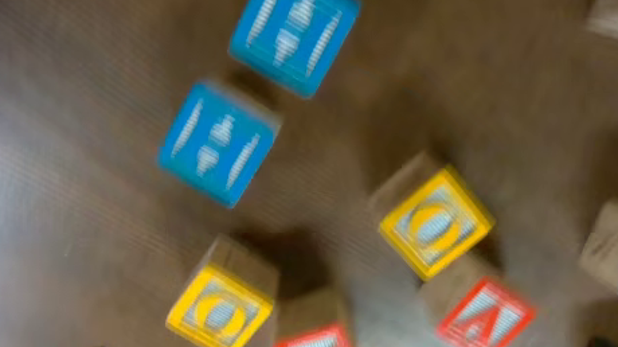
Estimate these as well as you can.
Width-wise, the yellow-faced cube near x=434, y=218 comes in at 1.3 inches.
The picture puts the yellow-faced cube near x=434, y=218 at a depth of 6.1 inches.
